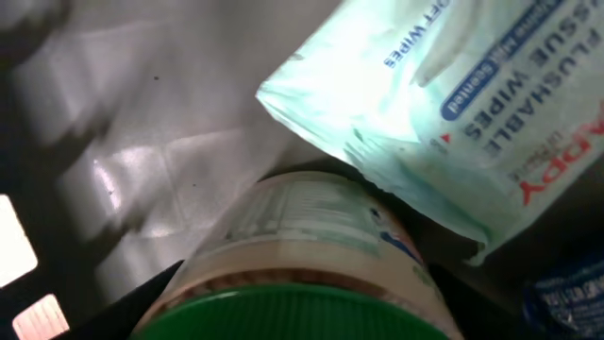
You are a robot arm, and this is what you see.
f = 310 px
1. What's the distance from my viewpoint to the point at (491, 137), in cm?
6.9 centimeters
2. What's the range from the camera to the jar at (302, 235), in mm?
63 millimeters
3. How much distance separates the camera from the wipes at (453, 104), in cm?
6.8 centimeters
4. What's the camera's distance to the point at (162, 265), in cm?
11.7 centimeters
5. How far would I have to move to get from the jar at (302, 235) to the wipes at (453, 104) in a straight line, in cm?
4.4 centimeters
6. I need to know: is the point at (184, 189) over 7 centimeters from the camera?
yes
